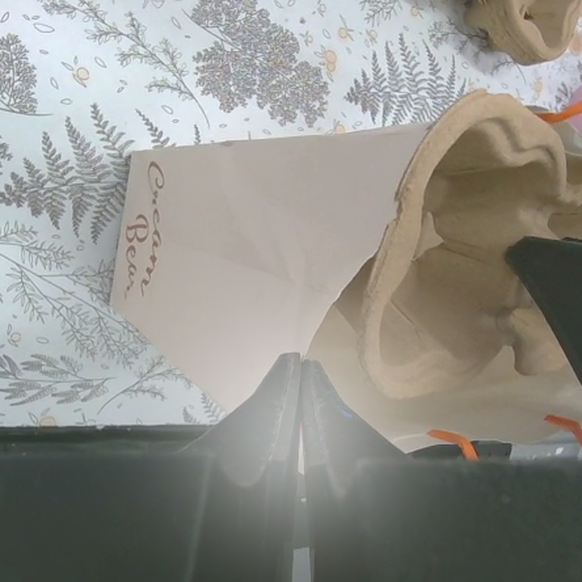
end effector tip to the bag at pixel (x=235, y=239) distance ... 0.078m
